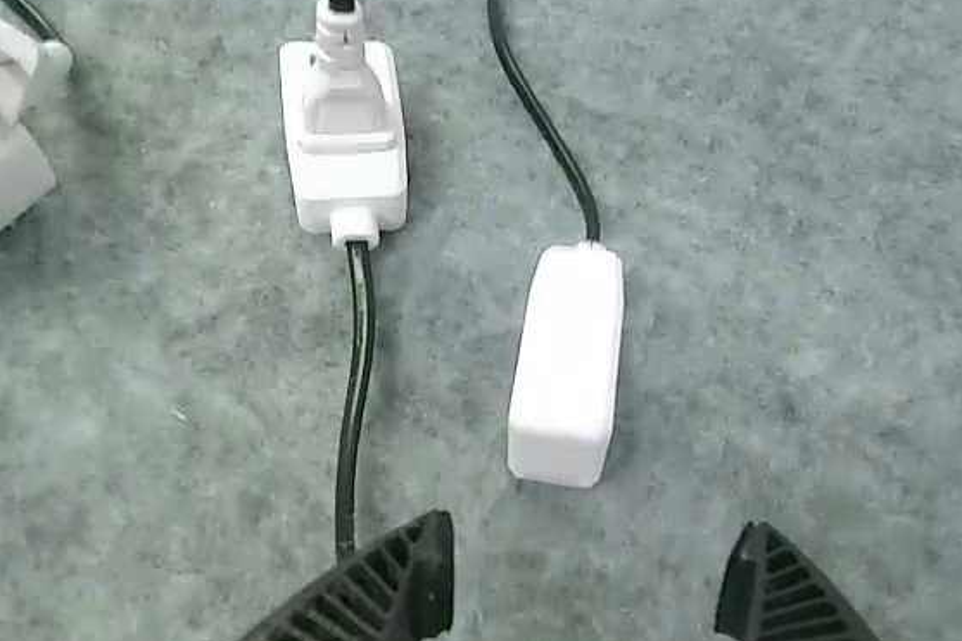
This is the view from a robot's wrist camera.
**Planning a pinch grasp: is the plug located at (341, 85) narrower than the 1 centimeter finger gap? Reply YES or NO.**
NO

**Tell me the distance from the viewpoint to the plug located at (341, 85).**
Roughly 17.8 centimeters from the viewpoint.

**From the image, estimate how long the plug located at (341, 85) really is.**
Looks like 5.3 centimeters.

